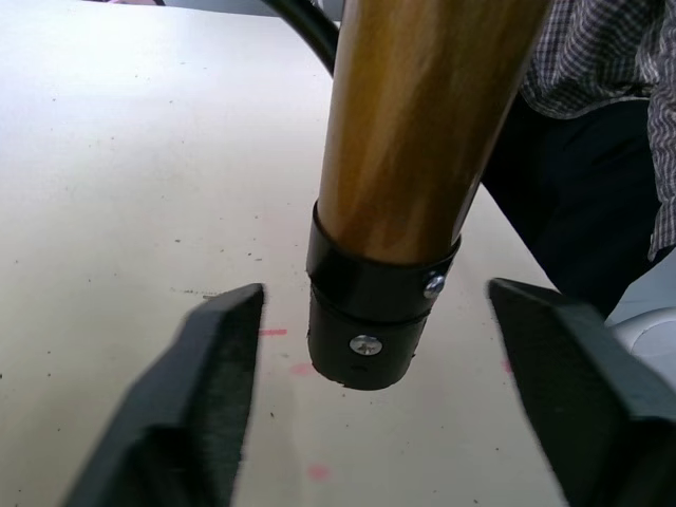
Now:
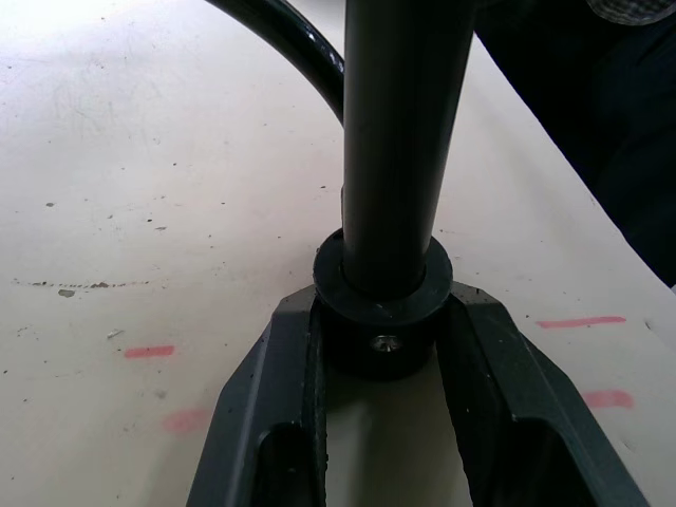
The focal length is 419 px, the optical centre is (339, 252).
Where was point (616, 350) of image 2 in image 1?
hidden
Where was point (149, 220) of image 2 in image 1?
[249, 253]
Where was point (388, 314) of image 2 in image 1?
moved
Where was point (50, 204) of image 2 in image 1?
[177, 240]
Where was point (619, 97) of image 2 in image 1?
[551, 173]
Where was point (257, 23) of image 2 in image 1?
moved
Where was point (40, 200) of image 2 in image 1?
[170, 237]
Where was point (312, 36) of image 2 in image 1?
moved
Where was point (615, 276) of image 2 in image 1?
hidden
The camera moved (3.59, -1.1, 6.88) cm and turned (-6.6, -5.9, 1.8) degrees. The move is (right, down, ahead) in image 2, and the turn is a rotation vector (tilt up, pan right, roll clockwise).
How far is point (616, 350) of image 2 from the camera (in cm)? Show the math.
In image 1: hidden, so can't triangulate
Depth ~ 10.3 cm
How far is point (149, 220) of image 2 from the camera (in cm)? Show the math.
In image 1: (249, 253)
Lens distortion: small
Without the rotation = (249, 253) rotated by (6.6, 5.9, -1.8) degrees = (292, 207)
Parallax in x = 292 - 149 = 143 px
Pixels from centre = 292 - 339 = -47 px
Depth = (focal length * move right - pixels from centre * move ahead) / parallax = (419 * 3.59 - (-47) * 6.88) / 143 = (1504.21 - (-323.36)) / 143 = 1827.57 / 143 = 12.8 cm
